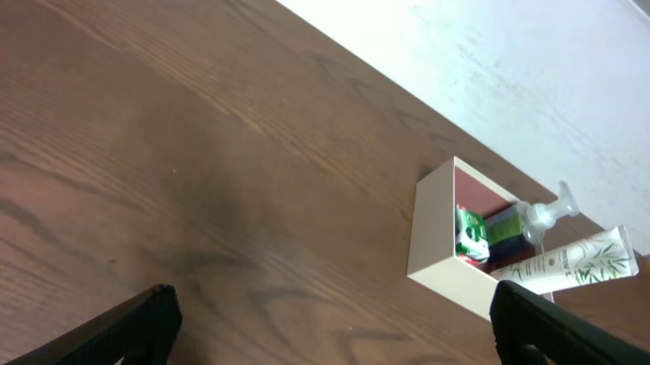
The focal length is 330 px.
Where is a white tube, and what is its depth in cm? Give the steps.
Location: (594, 260)
Edge pixels: (556, 248), (570, 287)
Span in the image = √((570 − 556)² + (287 − 248)²) = 41 px
Physical span ≈ 5.2 cm
Distance from the camera = focal length × physical span ÷ span in the image = 330 × 5.2 ÷ 41 = 41.9 cm
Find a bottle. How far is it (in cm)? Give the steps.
Location: (518, 226)
Edge pixels: (517, 202), (540, 244)
Span in the image = √((540 − 517)² + (244 − 202)²) = 48 px
Physical span ≈ 7.3 cm
Distance from the camera = focal length × physical span ÷ span in the image = 330 × 7.3 ÷ 48 = 50.2 cm
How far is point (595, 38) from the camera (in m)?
0.587
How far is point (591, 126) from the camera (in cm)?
69.9
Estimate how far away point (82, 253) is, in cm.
30.2
